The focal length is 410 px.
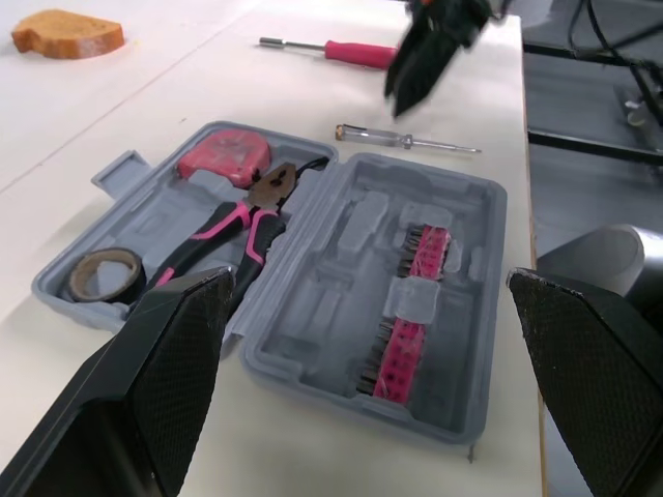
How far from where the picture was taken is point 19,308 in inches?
9.05

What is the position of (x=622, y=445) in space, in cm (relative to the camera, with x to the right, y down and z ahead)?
(4.6, 3.1, 6.3)

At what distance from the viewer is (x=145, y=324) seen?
0.07 m

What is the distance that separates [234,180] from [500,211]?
19.2 centimetres

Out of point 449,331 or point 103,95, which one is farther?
point 103,95

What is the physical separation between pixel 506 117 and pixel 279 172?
0.26 meters

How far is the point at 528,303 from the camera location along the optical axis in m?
0.10

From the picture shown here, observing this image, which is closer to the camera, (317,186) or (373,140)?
(317,186)

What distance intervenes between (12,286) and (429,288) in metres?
0.25

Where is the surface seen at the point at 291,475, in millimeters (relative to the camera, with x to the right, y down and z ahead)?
(-18, 98, 174)

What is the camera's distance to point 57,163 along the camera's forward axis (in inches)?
13.12

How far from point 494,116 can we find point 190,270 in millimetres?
338

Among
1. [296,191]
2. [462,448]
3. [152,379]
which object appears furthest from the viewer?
[296,191]

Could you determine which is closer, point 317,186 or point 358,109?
point 317,186

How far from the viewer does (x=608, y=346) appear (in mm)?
67

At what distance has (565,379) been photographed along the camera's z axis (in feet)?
0.26

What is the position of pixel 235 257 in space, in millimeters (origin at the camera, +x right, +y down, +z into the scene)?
(-61, 5, 254)

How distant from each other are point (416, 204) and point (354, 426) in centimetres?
15.8

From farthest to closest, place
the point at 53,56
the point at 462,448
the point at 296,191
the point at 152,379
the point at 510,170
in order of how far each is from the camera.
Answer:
the point at 53,56, the point at 510,170, the point at 296,191, the point at 462,448, the point at 152,379

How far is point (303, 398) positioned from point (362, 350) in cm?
4.1

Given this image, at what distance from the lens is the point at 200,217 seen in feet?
0.89

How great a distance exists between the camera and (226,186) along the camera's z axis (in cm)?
29.4

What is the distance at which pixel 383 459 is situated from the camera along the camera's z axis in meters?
0.18
